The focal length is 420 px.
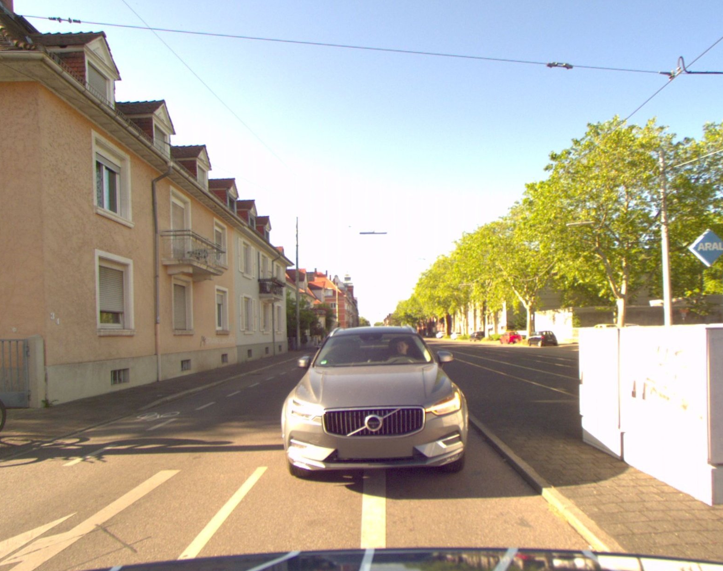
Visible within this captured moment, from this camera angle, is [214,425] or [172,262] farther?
[172,262]

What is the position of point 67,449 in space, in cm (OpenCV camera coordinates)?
(-469, 263, 657)

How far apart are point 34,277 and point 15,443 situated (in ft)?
13.3

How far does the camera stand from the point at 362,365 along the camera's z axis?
718 centimetres

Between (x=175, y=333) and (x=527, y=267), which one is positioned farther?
(x=527, y=267)

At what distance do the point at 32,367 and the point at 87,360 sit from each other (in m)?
1.65

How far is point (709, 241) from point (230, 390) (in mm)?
26470

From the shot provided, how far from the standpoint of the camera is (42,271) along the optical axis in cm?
958

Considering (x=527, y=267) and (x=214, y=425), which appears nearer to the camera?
(x=214, y=425)

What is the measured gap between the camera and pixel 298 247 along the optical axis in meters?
39.6

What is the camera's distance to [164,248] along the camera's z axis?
1498cm

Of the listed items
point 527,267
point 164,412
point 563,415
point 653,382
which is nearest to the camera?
point 653,382

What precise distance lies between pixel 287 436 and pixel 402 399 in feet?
3.76

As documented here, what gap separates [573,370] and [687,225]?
57.5 ft

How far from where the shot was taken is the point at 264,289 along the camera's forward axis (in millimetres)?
27759

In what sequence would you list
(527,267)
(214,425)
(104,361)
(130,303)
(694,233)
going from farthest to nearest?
1. (527,267)
2. (694,233)
3. (130,303)
4. (104,361)
5. (214,425)

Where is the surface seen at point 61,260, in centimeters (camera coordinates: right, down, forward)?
(-700, -52, 1015)

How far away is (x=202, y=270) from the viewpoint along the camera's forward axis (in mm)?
15702

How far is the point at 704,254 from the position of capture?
2364 cm

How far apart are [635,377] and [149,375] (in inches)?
530

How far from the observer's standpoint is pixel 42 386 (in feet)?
30.0

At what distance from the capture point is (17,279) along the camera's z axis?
9476mm

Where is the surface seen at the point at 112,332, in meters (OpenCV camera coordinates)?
(-7.11, 1.40, 12.14)
